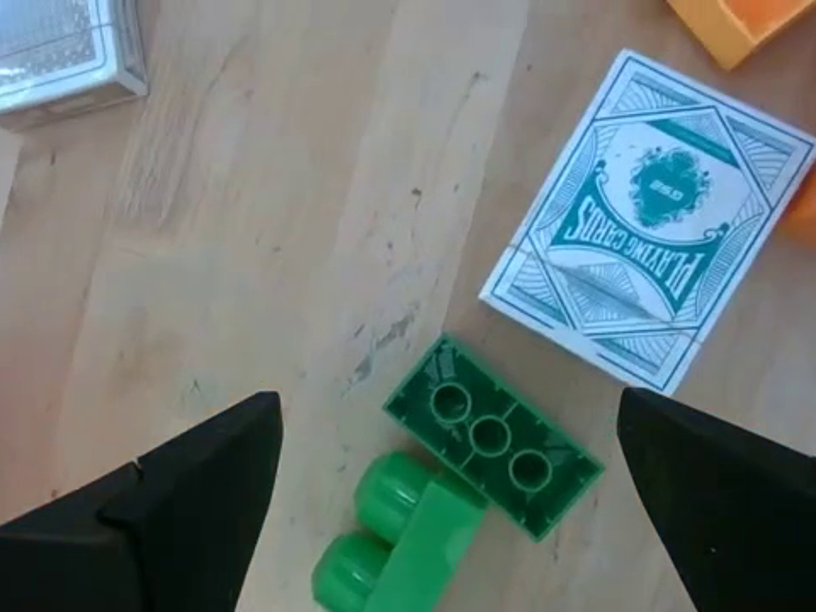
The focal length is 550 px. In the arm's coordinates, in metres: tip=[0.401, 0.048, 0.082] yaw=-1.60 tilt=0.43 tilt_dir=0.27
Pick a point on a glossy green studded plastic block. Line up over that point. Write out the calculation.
Glossy green studded plastic block: at (492, 436)
Going straight down, the gripper lands at: (456, 384)
Error right in the picture ≈ 0.011 m
Error up in the picture ≈ -0.016 m
Picture right, in the arm's axes = (cos(yaw), sin(yaw)) = (cos(-1.60), sin(-1.60)) = (-0.029, -1.000)
Picture up, in the arm's axes = (-sin(yaw), cos(yaw)) = (1.000, -0.029)
Move = error right × picture right + error up × picture up = 0.011 × (-0.029, -1.000) + (-0.016) × (1.000, -0.029) = (-0.016, -0.011) m
New position = tip + move = (0.401, 0.048) + (-0.016, -0.011) = (0.385, 0.037) m
Distance to move = √((-0.016)² + (-0.011)²) = 0.019 m
Lined up before moving (within 0.02 m)? 0.019 < 0.02, so yes
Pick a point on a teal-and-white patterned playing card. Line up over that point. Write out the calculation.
Teal-and-white patterned playing card: at (655, 218)
Going straight down, the gripper lands at: (456, 384)
Error right in the picture ≈ 0.062 m
Error up in the picture ≈ 0.051 m
Picture right, in the arm's axes = (cos(yaw), sin(yaw)) = (cos(-1.60), sin(-1.60)) = (-0.029, -1.000)
Picture up, in the arm's axes = (-sin(yaw), cos(yaw)) = (1.000, -0.029)
Move = error right × picture right + error up × picture up = 0.062 × (-0.029, -1.000) + 0.051 × (1.000, -0.029) = (0.049, -0.063) m
New position = tip + move = (0.401, 0.048) + (0.049, -0.063) = (0.450, -0.015) m
Distance to move = √(0.049² + (-0.063)²) = 0.080 m
Lined up before moving (within 0.02 m)? 0.080 ≥ 0.02, so no
